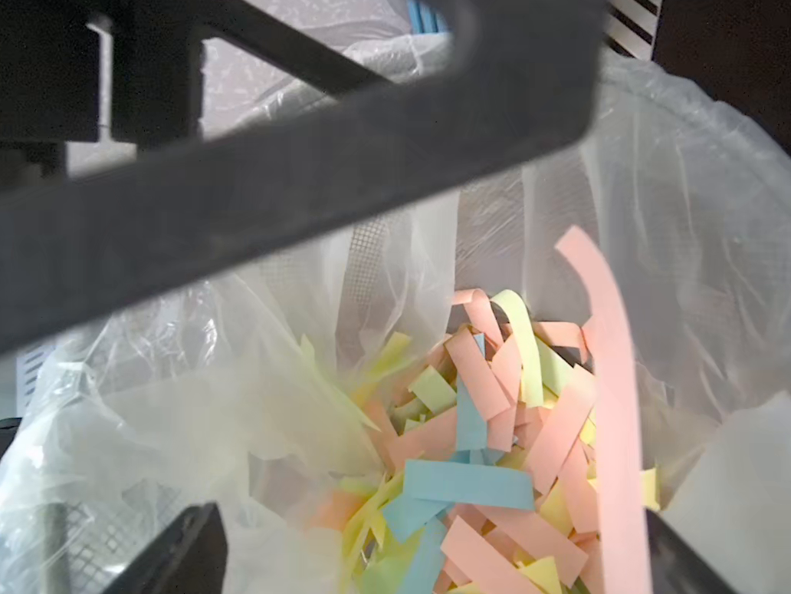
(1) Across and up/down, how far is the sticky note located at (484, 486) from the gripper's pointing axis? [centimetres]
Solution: Right 3.9 centimetres, then down 16.4 centimetres
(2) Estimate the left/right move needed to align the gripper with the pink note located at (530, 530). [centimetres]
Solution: Right 6.2 centimetres
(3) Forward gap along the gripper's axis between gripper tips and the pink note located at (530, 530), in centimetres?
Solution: Around 12.2 centimetres
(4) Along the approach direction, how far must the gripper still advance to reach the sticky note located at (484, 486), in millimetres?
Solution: Around 141 millimetres
